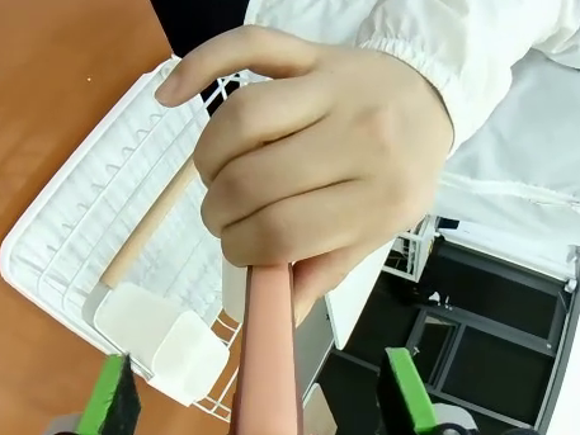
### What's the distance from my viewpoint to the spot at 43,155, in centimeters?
39 centimeters

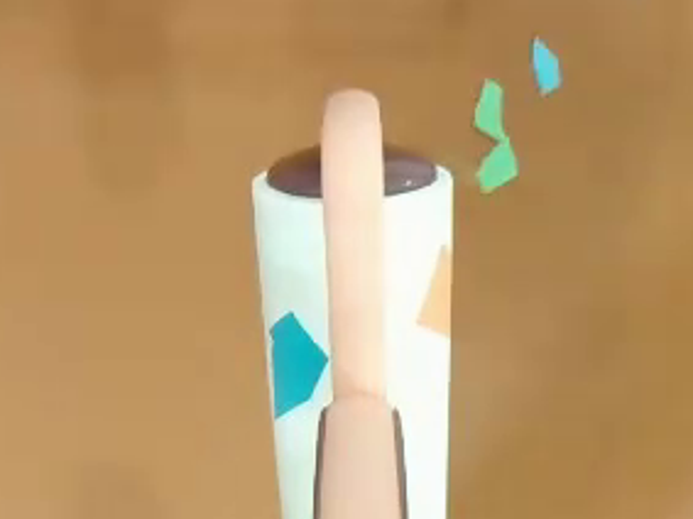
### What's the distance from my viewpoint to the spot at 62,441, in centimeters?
41 centimeters

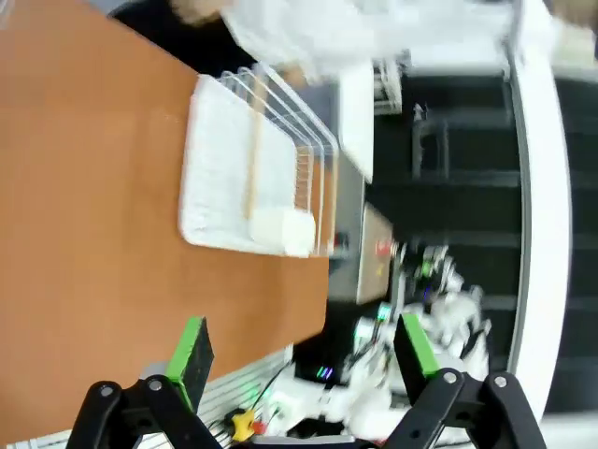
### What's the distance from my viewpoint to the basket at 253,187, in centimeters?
52 centimeters

